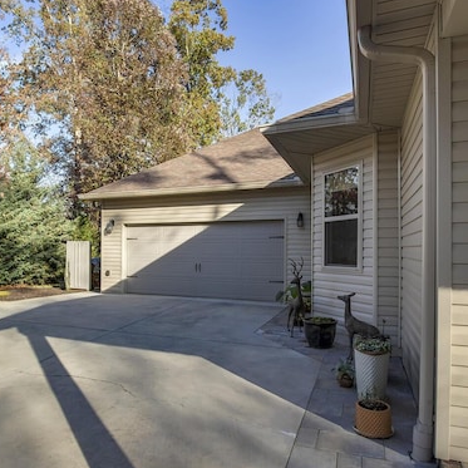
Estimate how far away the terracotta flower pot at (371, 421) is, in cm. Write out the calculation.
Opposite edges: (372, 398), (372, 439)
Real size ≈ 27.2 cm
Apparent size = 439 - 398 = 41 px
Focal length ≈ 400 px
Distance = focal length × real size / apparent size = 400 × 27.2 / 41 = 265.4 cm
